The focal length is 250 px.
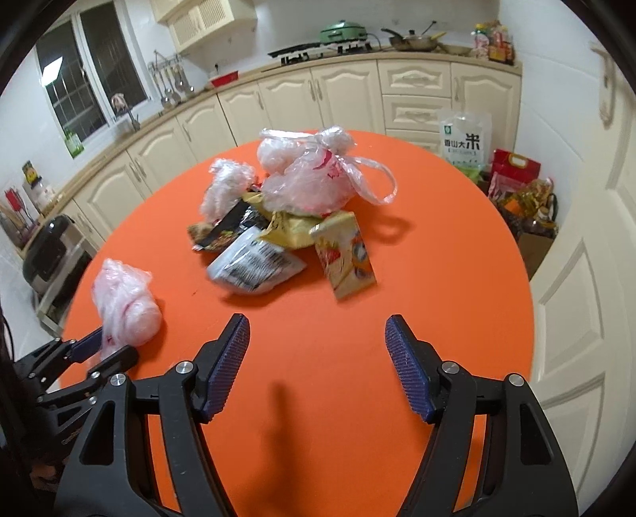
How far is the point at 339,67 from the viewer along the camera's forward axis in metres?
0.993

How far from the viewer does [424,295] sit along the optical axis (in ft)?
0.426

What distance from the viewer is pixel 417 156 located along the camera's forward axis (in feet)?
0.764

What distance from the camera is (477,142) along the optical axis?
907mm

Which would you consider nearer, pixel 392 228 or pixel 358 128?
pixel 392 228

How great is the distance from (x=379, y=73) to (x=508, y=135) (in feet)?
2.397

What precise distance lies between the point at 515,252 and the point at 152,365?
268mm

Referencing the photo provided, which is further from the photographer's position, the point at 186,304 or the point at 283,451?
the point at 186,304

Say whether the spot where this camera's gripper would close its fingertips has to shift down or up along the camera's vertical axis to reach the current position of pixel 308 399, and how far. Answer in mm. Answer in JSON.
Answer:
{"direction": "down", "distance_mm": 34}

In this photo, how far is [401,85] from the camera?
949mm

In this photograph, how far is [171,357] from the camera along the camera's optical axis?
0.134 m

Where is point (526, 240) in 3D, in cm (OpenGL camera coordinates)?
(67.4, 4.6, -57.1)

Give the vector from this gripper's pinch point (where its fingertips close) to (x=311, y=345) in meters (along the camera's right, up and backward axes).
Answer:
(-0.004, -0.012, 0.004)

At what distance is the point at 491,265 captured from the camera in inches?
5.11

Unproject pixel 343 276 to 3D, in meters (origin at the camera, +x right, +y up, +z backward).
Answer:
(0.015, -0.012, -0.139)

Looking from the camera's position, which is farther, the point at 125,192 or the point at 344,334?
the point at 125,192

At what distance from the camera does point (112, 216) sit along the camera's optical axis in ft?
3.059

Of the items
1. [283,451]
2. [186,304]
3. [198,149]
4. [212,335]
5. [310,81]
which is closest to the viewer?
[283,451]

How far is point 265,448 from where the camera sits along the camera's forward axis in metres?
0.090

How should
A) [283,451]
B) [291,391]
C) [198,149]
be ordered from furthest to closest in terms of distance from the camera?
[198,149], [291,391], [283,451]

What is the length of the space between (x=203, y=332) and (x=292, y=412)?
0.081 m

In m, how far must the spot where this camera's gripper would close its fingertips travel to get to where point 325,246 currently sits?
0.041

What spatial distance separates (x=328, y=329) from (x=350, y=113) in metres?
1.352

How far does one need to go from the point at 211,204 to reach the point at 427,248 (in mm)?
181

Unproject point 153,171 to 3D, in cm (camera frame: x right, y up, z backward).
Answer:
(-92.3, 47.3, -110.4)

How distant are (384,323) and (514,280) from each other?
92 mm

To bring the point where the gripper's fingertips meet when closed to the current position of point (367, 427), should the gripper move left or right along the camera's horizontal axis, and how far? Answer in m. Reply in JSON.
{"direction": "right", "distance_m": 0.022}
